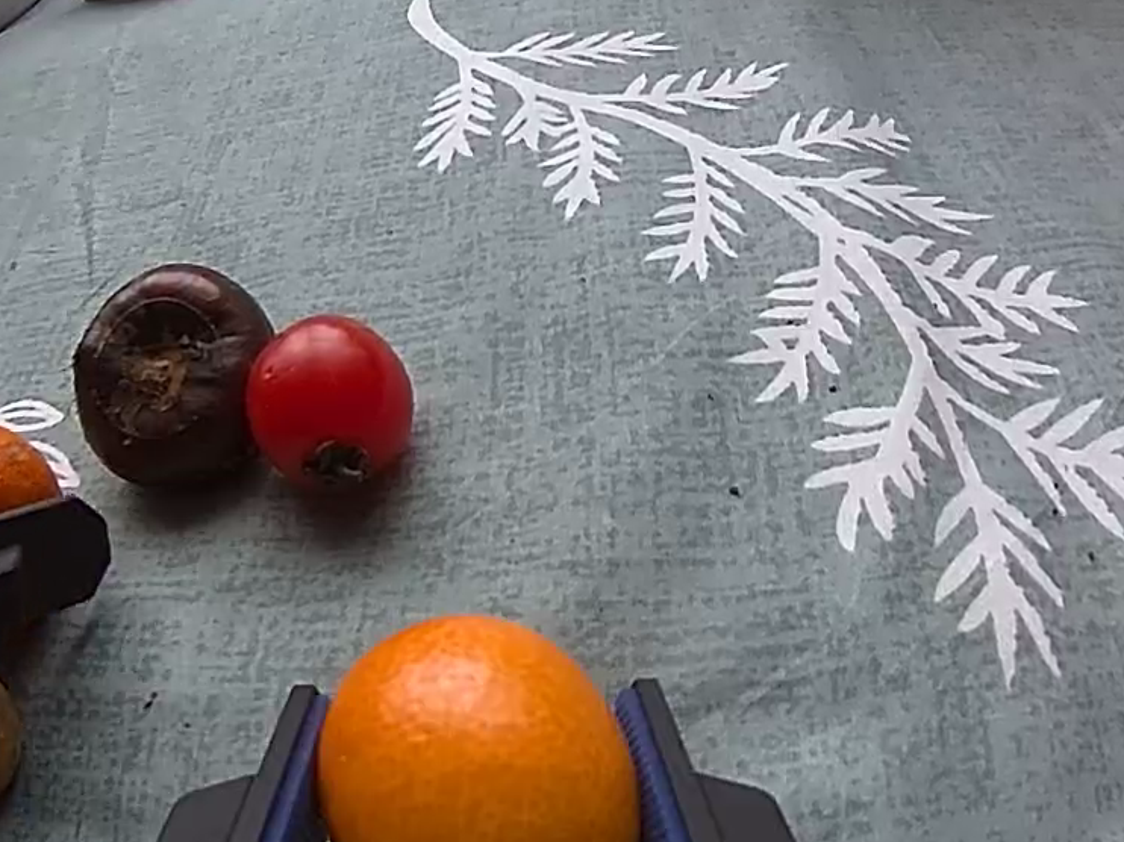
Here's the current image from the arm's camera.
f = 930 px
In the camera's image, would moving the dark fruit at [167, 350] straight to the left head it toward the orange at [470, 759]?
no
Which statement about distance from the camera is false: the orange at [470, 759] is nearer or the cherry tomato at [327, 391] is nearer?
the cherry tomato is nearer
If the photo is rotated 90 degrees clockwise, which ends up farther left: the orange at [470, 759] or the dark fruit at [167, 350]?
the orange
If the dark fruit at [167, 350] swapped spots with whatever lies at the centre of the frame, would the centre item head left or right?
left
Does the orange at [470, 759] fail to be nearer the camera than the dark fruit at [167, 350]?
no
Stitching this image onto the right end of a panorama, would the cherry tomato at [327, 391] sit nearer the stitch line than the far edge?
yes
